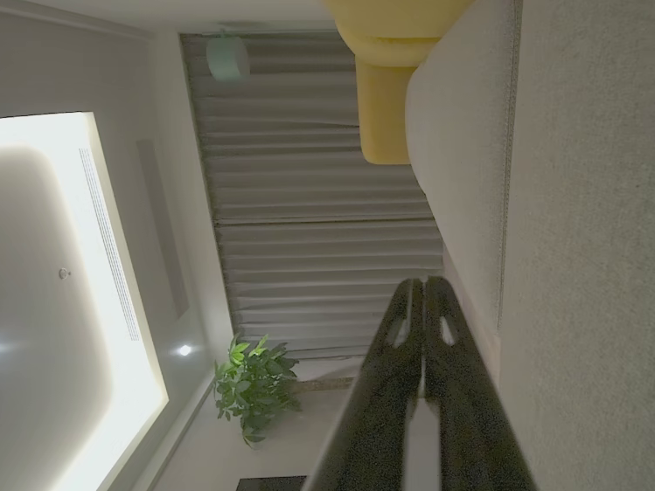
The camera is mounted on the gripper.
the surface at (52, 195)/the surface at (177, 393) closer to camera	The surface at (52, 195).
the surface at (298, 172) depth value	3.9 m.
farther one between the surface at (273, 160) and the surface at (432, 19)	The surface at (273, 160).
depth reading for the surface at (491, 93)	0.6 m.
